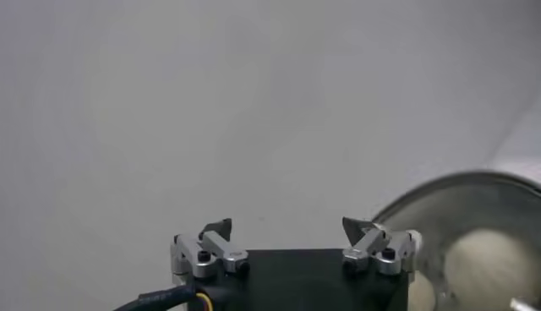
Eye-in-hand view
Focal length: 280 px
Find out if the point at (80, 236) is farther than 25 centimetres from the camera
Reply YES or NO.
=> YES
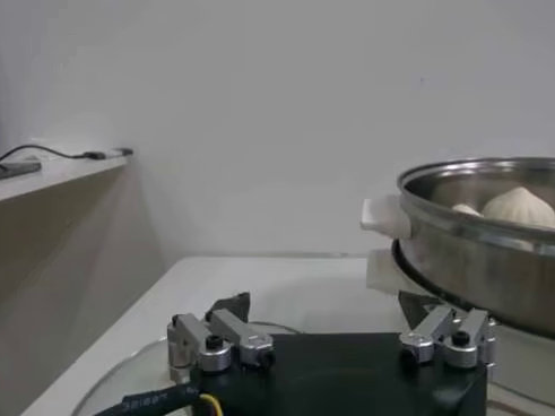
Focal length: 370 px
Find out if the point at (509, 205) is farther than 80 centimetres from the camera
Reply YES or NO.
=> NO
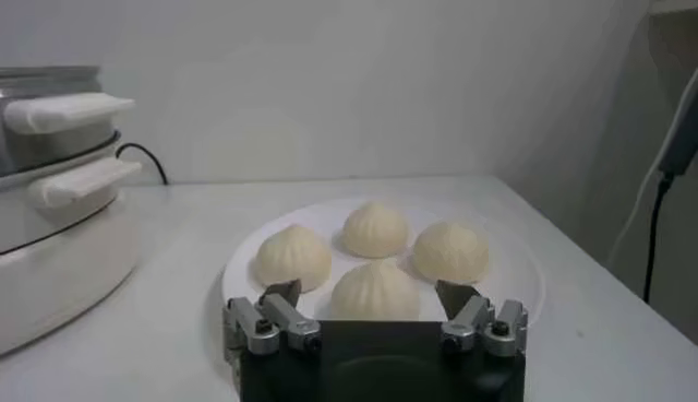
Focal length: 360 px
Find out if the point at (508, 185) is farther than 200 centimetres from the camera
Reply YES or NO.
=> NO
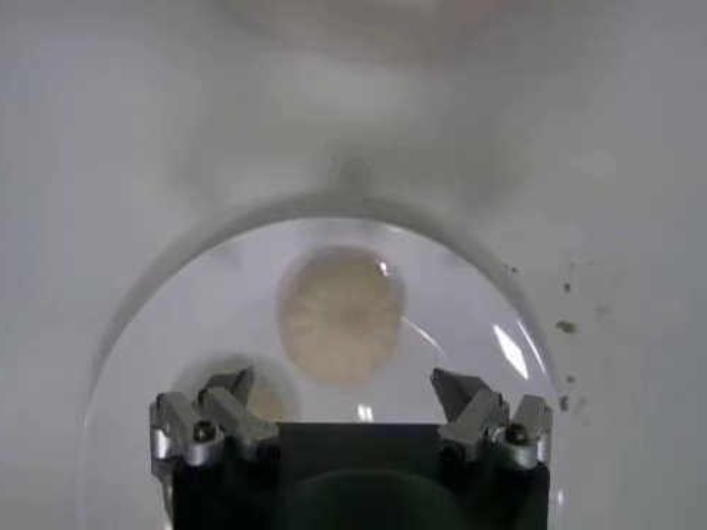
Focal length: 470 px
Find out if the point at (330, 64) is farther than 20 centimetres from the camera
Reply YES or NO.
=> YES
